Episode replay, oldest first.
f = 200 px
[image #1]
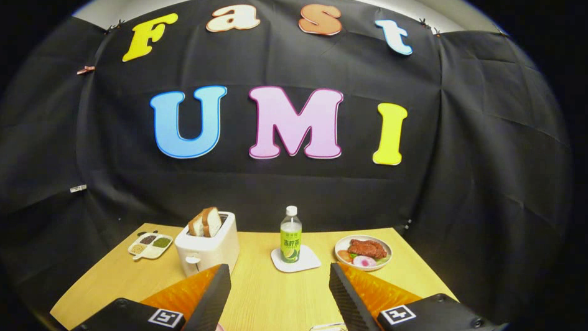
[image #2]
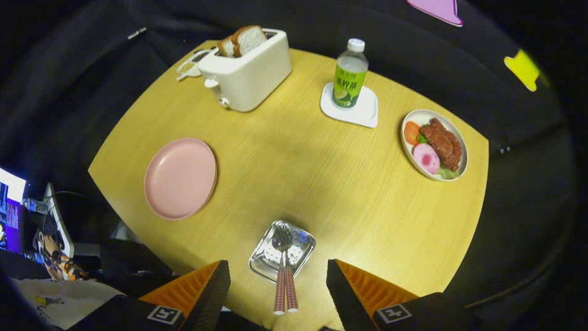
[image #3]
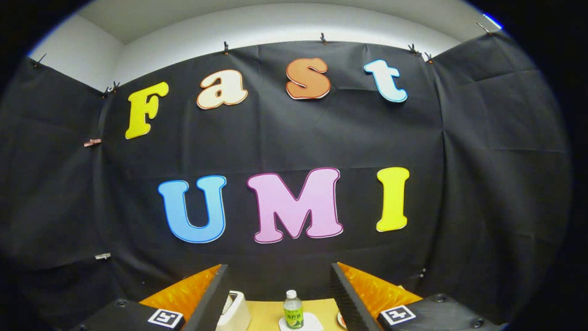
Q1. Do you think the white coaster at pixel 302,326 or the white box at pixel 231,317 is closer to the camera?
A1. the white box

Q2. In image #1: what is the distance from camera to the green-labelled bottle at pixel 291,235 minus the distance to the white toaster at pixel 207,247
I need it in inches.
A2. 4.6 inches

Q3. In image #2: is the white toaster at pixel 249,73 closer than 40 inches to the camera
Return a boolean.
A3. true

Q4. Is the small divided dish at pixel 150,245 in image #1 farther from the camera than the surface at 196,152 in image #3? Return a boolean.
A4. false

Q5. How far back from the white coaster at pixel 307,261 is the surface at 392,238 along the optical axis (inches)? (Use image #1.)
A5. 5.6 inches

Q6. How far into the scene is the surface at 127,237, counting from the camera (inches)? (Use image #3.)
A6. 28.5 inches

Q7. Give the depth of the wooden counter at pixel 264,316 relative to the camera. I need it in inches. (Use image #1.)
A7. 13.2 inches

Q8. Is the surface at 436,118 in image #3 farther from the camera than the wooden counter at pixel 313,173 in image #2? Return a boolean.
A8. true

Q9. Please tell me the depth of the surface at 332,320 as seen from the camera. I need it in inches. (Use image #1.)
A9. 12.5 inches

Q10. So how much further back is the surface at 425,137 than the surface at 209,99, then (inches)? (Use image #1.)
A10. 4.9 inches

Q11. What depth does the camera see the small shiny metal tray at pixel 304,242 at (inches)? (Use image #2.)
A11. 13.3 inches

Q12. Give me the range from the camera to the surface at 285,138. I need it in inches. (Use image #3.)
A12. 30.5 inches

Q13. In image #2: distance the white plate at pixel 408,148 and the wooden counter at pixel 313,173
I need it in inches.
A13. 8.3 inches

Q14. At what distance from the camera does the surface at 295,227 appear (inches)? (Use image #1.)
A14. 21.0 inches

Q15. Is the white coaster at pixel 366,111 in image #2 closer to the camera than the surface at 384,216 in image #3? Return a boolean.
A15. true

